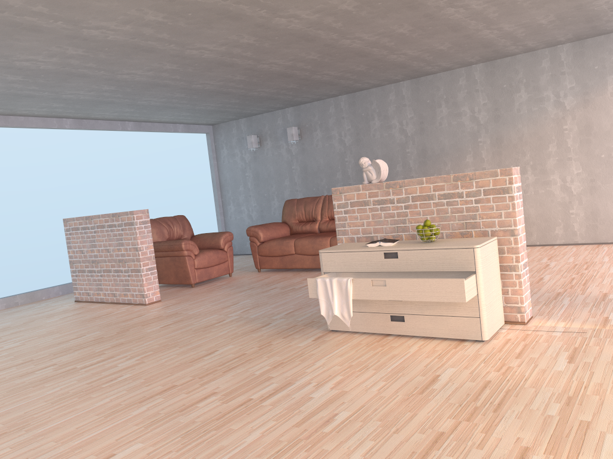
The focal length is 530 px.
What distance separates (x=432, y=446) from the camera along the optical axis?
2093 millimetres

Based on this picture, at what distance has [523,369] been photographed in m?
2.78

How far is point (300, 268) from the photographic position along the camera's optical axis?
6989 mm

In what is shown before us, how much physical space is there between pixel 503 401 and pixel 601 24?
4991 mm

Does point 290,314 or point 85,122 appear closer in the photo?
point 290,314

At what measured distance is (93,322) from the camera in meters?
5.28

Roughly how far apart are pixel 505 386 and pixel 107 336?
11.0ft

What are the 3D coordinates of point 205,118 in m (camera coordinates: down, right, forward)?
(-1.88, -1.70, 8.96)

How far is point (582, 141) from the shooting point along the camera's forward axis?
647 cm

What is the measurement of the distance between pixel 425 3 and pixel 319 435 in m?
3.54

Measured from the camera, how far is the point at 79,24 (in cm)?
393

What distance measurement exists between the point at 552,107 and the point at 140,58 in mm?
4901

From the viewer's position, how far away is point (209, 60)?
210 inches

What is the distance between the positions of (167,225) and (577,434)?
6058 millimetres

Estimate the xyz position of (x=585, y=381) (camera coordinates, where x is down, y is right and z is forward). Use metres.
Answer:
(0.73, 1.34, 2.55)

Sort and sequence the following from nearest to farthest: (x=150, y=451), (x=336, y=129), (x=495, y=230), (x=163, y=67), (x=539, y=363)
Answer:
(x=150, y=451) → (x=539, y=363) → (x=495, y=230) → (x=163, y=67) → (x=336, y=129)

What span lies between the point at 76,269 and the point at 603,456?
20.0ft

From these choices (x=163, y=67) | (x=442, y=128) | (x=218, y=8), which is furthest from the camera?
(x=442, y=128)

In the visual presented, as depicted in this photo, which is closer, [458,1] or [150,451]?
[150,451]

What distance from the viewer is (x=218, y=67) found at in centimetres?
565

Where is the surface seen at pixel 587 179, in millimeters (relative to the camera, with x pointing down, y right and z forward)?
(-611, 3433, 6485)

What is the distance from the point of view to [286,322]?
4.38 metres
